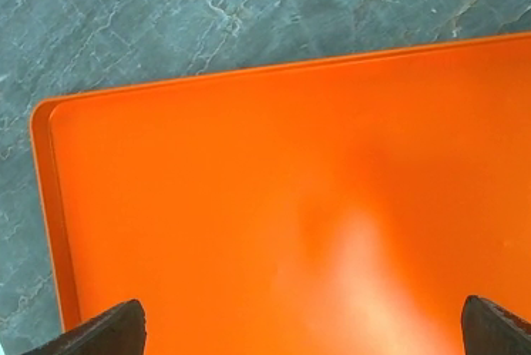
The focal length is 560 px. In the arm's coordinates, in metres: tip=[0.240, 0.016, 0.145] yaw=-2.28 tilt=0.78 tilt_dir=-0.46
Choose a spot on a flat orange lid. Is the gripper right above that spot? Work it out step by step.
Flat orange lid: at (386, 238)
Where the gripper would land: (371, 244)
Error right in the picture ~ 0.008 m
Error up in the picture ~ 0.003 m
Picture right, in the arm's axes = (cos(yaw), sin(yaw)) = (cos(-2.28), sin(-2.28)) = (-0.651, -0.759)
Picture up, in the arm's axes = (-sin(yaw), cos(yaw)) = (0.759, -0.651)
Move = error right * picture right + error up * picture up = 0.008 * (-0.651, -0.759) + 0.003 * (0.759, -0.651) = (-0.003, -0.008) m
Target = tip + move = (0.240, 0.016) + (-0.003, -0.008) = (0.237, 0.008) m
Length of the move = sqrt((-0.003)**2 + (-0.008)**2) = 0.009 m
Lined up (within 0.02 m)? 0.009 < 0.02, so yes
